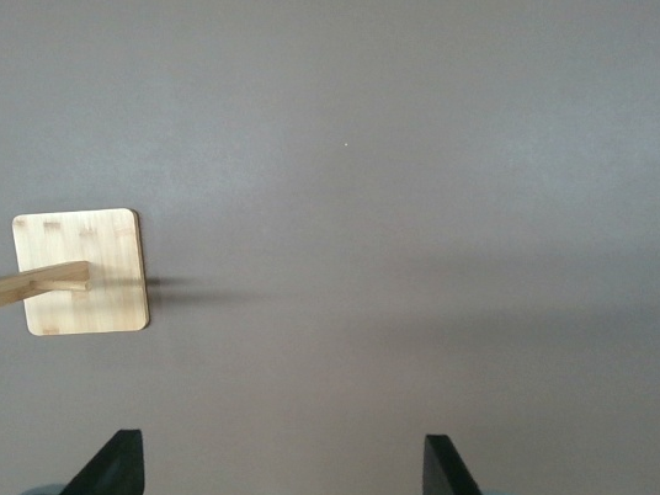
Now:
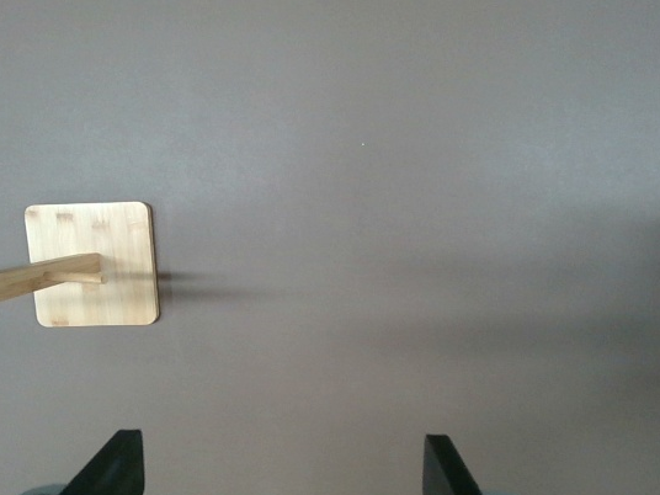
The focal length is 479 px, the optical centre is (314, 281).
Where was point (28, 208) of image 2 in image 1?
[16, 218]
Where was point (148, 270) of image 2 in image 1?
[136, 276]
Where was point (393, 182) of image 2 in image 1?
[377, 182]
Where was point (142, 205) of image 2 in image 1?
[128, 211]
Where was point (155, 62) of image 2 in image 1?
[137, 69]
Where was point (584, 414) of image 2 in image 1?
[576, 407]
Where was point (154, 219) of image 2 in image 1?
[141, 225]
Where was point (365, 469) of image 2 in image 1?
[359, 469]
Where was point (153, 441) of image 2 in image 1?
[151, 442]
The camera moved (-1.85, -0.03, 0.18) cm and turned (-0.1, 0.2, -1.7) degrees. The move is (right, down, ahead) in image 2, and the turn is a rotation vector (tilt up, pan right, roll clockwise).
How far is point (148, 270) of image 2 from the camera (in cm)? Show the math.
Same point in image 1: (136, 276)
Lens distortion: small
With the camera's turn undone = (136, 276) rotated by (0.1, -0.2, 1.7) degrees = (134, 270)
Parallax in x = 134 - 148 = -14 px
Pixels from centre = 134 - 314 = -180 px
Depth = (focal length · move right - pixels from centre · move ahead) / parallax = (479 · (-1.85) - (-180) · 0.18) / (-14) = (-886.15 - (-32.4)) / (-14) = -853.75 / (-14) = 61.0 cm
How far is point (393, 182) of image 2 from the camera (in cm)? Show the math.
Same point in image 1: (377, 182)
Lens distortion: small
With the camera's turn undone = (377, 182) rotated by (0.1, -0.2, 1.7) degrees = (378, 183)
Parallax in x = 378 - 393 = -15 px
Pixels from centre = 378 - 314 = 64 px
Depth = (focal length · move right - pixels from centre · move ahead) / parallax = (479 · (-1.85) - 64 · 0.18) / (-15) = (-886.15 - 11.52) / (-15) = -897.67 / (-15) = 59.8 cm
